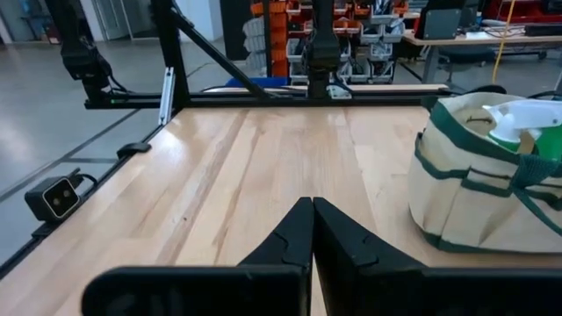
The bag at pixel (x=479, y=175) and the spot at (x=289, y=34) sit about 97.0 inches from each other.
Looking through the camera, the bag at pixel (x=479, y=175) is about 10.1 inches away.
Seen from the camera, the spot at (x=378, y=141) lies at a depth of 21.8 inches.
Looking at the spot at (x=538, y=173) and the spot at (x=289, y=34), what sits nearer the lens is the spot at (x=538, y=173).
